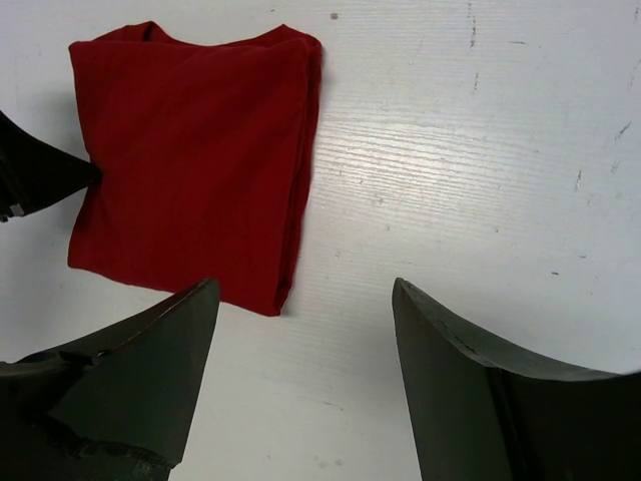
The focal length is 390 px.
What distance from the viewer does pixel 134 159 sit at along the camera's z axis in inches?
13.94

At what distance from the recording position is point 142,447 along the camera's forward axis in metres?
0.09

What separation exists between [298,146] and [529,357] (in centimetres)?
26.5

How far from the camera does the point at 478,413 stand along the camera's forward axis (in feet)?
0.23

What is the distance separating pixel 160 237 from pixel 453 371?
1.053 ft

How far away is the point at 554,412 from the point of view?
0.161ft

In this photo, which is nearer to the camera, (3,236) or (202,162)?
(202,162)

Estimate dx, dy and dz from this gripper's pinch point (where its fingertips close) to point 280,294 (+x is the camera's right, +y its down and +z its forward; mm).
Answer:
(-27, 23, 178)

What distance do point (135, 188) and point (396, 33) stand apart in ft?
0.86

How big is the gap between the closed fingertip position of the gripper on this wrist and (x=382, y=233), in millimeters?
181

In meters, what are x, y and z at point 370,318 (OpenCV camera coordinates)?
(0.041, 0.059, 0.325)

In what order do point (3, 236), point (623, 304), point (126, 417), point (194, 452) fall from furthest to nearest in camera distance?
point (3, 236) > point (194, 452) > point (623, 304) > point (126, 417)

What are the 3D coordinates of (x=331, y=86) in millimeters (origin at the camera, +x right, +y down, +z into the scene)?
(8, -133, 324)

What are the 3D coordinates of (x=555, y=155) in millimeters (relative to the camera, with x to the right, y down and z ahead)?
(172, -66, 284)

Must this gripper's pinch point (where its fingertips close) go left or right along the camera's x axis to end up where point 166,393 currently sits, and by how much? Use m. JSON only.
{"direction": "left", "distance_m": 0.034}

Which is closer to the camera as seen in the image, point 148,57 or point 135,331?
point 135,331

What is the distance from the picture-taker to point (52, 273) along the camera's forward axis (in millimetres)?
411

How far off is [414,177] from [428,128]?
1.55 inches

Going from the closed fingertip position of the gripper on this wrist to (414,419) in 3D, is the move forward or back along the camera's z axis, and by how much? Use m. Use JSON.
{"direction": "back", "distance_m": 0.030}

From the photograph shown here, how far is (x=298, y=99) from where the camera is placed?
302 millimetres

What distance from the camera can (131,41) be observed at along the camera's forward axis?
33.9cm

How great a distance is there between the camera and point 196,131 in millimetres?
338

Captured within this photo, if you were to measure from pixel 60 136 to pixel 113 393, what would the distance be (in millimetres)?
419

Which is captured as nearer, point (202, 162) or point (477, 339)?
point (477, 339)

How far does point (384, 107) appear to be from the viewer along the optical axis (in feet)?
1.03

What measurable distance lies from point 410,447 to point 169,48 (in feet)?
1.28

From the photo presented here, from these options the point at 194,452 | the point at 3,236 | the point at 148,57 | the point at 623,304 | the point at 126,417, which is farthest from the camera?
the point at 3,236
